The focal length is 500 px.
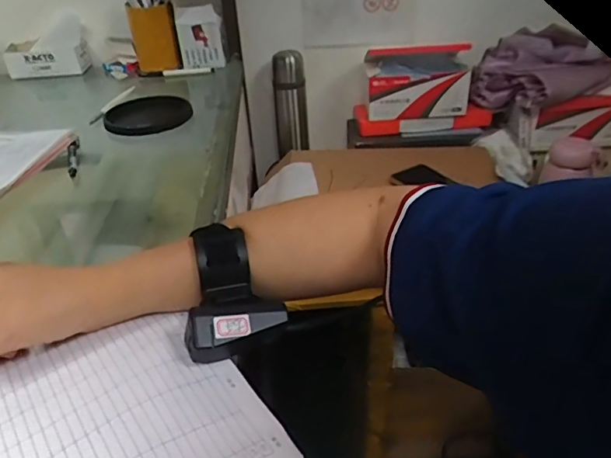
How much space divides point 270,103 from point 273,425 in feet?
2.514

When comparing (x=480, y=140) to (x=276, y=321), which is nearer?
(x=276, y=321)

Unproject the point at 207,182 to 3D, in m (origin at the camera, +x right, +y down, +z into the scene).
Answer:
(-0.110, -0.052, 0.568)

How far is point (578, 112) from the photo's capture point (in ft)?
3.072

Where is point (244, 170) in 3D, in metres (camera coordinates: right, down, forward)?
(-0.120, -0.115, 0.990)

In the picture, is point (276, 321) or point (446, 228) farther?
point (276, 321)

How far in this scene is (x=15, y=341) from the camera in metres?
0.315

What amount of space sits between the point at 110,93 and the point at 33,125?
15.7 cm

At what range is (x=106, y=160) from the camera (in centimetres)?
103.4

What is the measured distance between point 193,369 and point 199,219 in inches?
8.37

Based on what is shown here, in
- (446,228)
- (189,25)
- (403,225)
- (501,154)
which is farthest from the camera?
(501,154)

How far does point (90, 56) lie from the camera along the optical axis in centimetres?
96.2

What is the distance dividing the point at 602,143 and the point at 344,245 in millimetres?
853

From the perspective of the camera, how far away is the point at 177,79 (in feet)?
2.909

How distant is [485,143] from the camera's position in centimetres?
97.0

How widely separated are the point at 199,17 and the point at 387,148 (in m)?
0.405

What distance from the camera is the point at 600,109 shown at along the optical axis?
0.940 meters

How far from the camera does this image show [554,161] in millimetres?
844

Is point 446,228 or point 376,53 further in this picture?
point 376,53

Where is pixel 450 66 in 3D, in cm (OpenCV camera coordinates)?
(27.8, -31.2, 96.5)

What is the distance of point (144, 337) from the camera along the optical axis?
0.355 m

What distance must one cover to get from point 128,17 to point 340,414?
79.2 centimetres

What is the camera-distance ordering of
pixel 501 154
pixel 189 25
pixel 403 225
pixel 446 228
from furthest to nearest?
pixel 501 154 → pixel 189 25 → pixel 403 225 → pixel 446 228
